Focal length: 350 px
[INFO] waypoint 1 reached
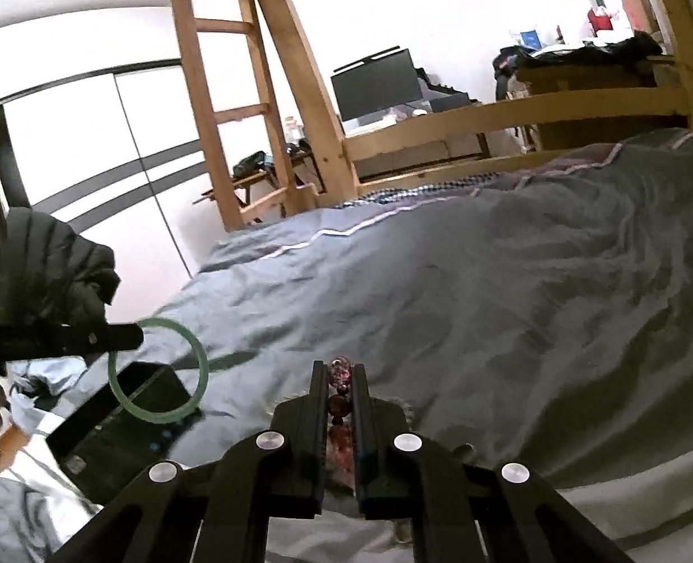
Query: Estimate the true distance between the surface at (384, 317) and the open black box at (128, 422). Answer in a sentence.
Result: The distance from the surface at (384, 317) to the open black box at (128, 422) is 30.1 centimeters.
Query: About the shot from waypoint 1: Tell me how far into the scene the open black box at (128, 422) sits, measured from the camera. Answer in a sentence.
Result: The depth of the open black box at (128, 422) is 27.5 centimeters.
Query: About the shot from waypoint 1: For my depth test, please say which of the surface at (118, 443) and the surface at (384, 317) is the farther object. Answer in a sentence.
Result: Of the surface at (118, 443) and the surface at (384, 317), the more remote from the camera is the surface at (384, 317).
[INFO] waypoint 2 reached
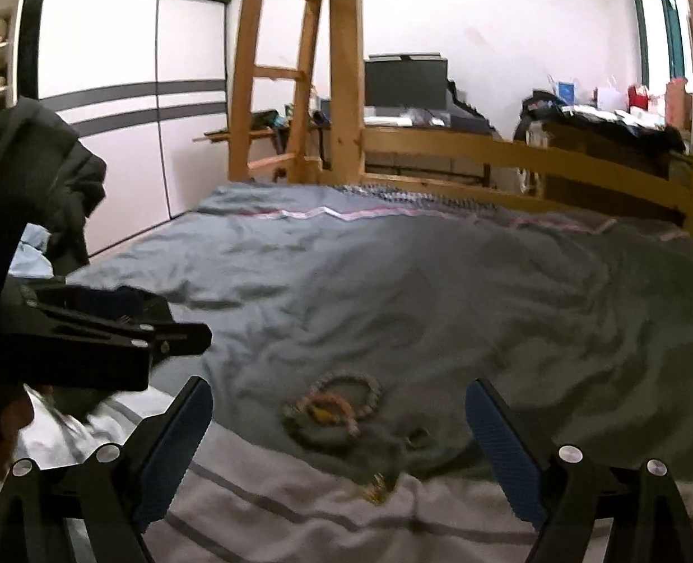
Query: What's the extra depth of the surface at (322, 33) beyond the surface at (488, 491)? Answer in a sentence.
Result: Relative to the camera, the surface at (322, 33) is deeper than the surface at (488, 491) by 173.8 centimeters.
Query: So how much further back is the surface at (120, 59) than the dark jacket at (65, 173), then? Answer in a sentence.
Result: How much farther the surface at (120, 59) is than the dark jacket at (65, 173) from the camera: 51.3 centimeters.
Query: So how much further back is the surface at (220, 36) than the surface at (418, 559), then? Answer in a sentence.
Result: The additional distance from the camera to the surface at (220, 36), beyond the surface at (418, 559), is 203.6 centimeters.
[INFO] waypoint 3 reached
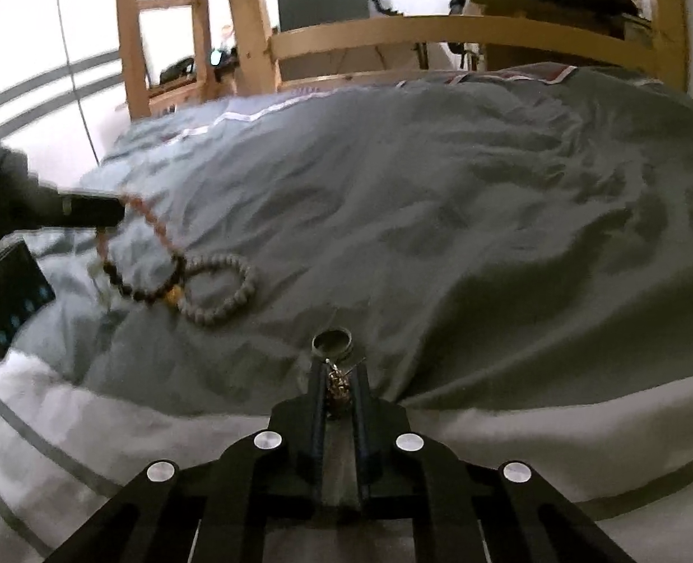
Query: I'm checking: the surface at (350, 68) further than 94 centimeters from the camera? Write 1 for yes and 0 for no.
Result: 1
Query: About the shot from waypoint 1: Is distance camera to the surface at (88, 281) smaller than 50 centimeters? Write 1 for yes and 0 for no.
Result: 0
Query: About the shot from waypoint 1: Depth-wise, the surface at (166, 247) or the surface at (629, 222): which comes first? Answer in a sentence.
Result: Of the surface at (166, 247) and the surface at (629, 222), the one in front from the camera's view is the surface at (629, 222).
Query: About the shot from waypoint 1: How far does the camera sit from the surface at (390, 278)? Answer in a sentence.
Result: Relative to the camera, the surface at (390, 278) sits at a depth of 44.5 centimeters.
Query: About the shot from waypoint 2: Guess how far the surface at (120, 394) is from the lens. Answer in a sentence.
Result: The estimated depth of the surface at (120, 394) from the camera is 28.6 centimeters.
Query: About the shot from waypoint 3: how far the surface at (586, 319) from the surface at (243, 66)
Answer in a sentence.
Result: distance from the surface at (586, 319) to the surface at (243, 66) is roughly 97.5 centimeters
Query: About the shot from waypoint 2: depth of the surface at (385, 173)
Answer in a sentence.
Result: Seen from the camera, the surface at (385, 173) lies at a depth of 221.5 centimeters.
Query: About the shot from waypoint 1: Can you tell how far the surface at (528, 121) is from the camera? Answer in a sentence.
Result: The z-distance from the camera to the surface at (528, 121) is 70.2 centimeters.
